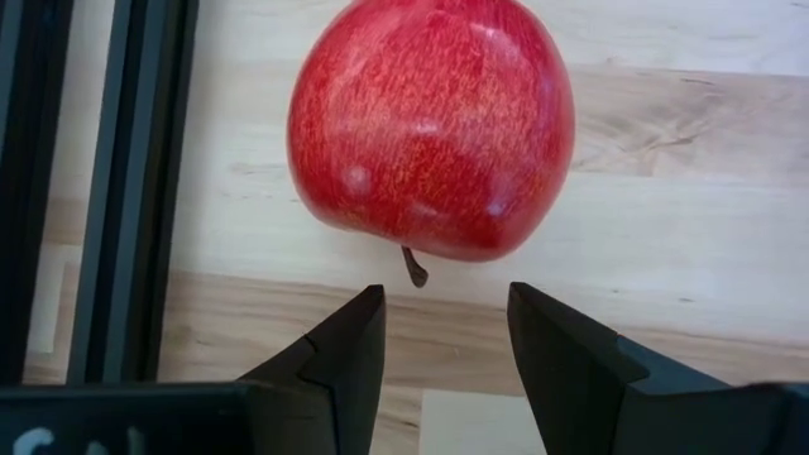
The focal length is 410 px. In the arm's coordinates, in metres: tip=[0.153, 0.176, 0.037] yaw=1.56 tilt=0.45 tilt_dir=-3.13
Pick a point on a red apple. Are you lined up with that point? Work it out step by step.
Red apple: pixel (430, 127)
Where the gripper would land: (436, 293)
Offset right in the picture ≈ -0.005 m
Offset up in the picture ≈ 0.040 m
Picture right, in the arm's axes = (cos(yaw), sin(yaw)) = (cos(1.56), sin(1.56)) = (0.011, 1.000)
Picture up, in the arm's axes = (-sin(yaw), cos(yaw)) = (-1.000, 0.011)
Move = offset right × picture right + offset up × picture up = -0.005 × (0.011, 1.000) + 0.040 × (-1.000, 0.011) = (-0.040, -0.005) m
New position = tip + move = (0.153, 0.176) + (-0.040, -0.005) = (0.113, 0.171) m
Distance to move = √((-0.040)² + (-0.005)²) = 0.040 m
Lined up (within 0.02 m)? 0.040 ≥ 0.02, so no
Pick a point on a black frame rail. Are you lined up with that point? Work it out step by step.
Black frame rail: pixel (114, 190)
Where the gripper would land: (436, 293)
Offset right in the picture ≈ -0.119 m
Offset up in the picture ≈ 0.039 m
Picture right, in the arm's axes = (cos(yaw), sin(yaw)) = (cos(1.56), sin(1.56)) = (0.011, 1.000)
Picture up, in the arm's axes = (-sin(yaw), cos(yaw)) = (-1.000, 0.011)
Move = offset right × picture right + offset up × picture up = -0.119 × (0.011, 1.000) + 0.039 × (-1.000, 0.011) = (-0.040, -0.119) m
New position = tip + move = (0.153, 0.176) + (-0.040, -0.119) = (0.113, 0.057) m
Distance to move = √((-0.040)² + (-0.119)²) = 0.126 m
Lined up (within 0.02 m)? 0.126 ≥ 0.02, so no
